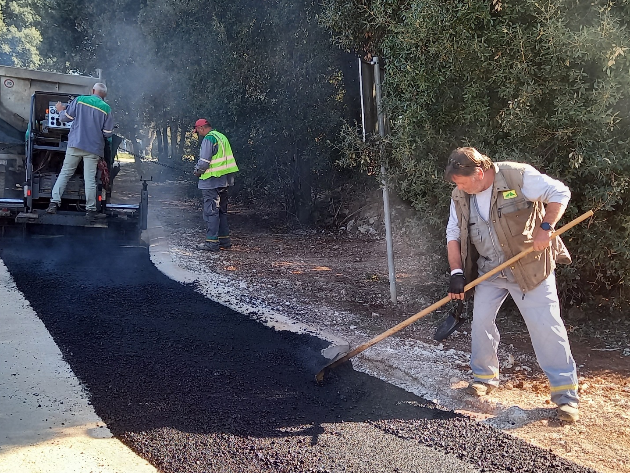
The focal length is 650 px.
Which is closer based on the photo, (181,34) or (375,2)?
(375,2)

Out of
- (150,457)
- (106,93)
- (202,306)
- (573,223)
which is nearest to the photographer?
(150,457)

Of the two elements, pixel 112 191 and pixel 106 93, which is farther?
pixel 112 191

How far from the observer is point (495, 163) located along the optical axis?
3746 millimetres

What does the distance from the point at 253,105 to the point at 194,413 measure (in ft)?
25.3

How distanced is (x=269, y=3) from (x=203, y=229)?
3.69 meters

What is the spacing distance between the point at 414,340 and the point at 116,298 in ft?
8.64

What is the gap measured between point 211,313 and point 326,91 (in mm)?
5345

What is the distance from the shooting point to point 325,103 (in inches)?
391

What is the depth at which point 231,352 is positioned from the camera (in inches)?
176

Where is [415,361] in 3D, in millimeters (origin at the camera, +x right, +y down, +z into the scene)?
(692, 867, 4518)

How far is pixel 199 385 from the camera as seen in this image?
151 inches

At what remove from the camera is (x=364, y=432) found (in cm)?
334

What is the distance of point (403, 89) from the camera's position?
17.2ft

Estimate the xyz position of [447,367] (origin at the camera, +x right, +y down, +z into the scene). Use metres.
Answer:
(0.90, 0.89, 4.43)

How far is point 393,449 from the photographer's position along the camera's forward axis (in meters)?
3.16

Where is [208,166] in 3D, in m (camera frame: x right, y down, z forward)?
(-1.40, -0.91, 8.54)

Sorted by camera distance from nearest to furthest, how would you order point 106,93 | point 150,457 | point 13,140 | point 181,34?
point 150,457 < point 106,93 < point 13,140 < point 181,34

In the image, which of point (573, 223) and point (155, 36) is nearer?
point (573, 223)

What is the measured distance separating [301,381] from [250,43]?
764 centimetres

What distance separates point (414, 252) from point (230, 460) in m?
5.65

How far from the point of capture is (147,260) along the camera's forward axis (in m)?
7.57

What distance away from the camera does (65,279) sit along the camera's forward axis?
20.9 ft
